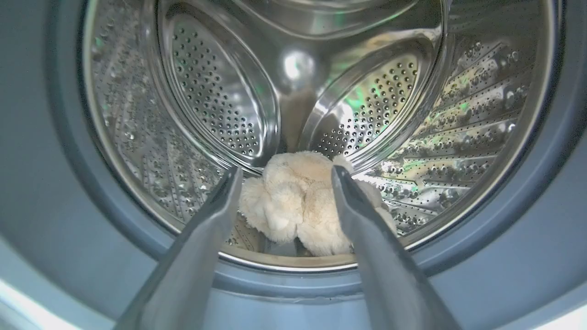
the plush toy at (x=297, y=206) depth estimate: 33.6 centimetres
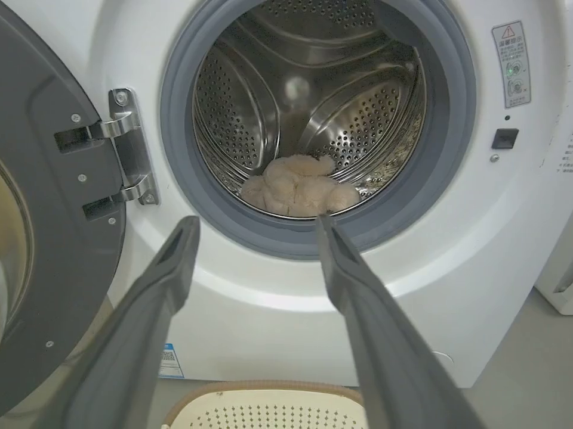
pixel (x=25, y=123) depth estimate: 22.4 centimetres
